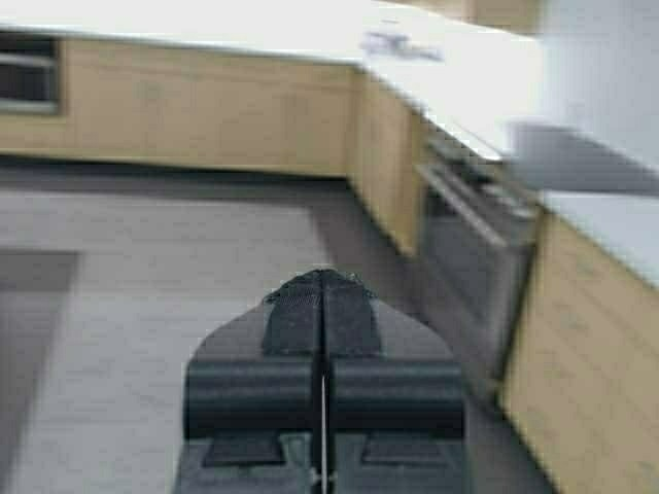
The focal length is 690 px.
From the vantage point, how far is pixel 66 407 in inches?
76.51

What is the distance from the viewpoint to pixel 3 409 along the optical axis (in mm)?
1899

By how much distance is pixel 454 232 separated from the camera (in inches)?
92.88

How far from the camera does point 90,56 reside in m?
3.500

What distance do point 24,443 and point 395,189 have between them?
6.338 feet

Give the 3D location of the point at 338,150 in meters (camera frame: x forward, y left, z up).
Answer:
(3.914, -0.042, 0.663)

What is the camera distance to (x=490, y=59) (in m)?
3.373

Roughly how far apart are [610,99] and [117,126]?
2.461 metres

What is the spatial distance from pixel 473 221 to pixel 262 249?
1.208m

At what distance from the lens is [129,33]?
3.522 m

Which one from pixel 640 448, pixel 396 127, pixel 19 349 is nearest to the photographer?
pixel 640 448

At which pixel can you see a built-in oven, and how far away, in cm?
(469, 258), 224.1 cm

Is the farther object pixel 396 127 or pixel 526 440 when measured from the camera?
pixel 396 127

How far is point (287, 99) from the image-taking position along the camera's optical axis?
3759mm

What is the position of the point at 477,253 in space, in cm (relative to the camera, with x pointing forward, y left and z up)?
(218.3, -46.7, 4.0)

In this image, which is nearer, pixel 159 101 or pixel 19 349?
pixel 19 349

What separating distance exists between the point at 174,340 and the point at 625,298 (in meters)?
1.450

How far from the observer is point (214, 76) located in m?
3.646
